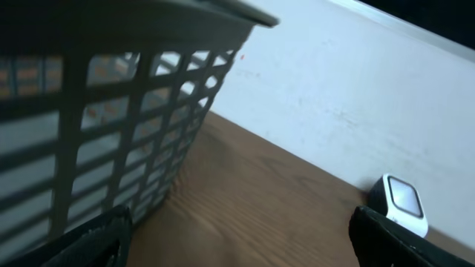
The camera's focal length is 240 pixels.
jaw alignment to the basket at (x=70, y=101) ... Left 6.8 cm and up 4.2 cm
the basket at (x=70, y=101) forward separation from the jaw tips along the gripper's axis ... 2.1 cm
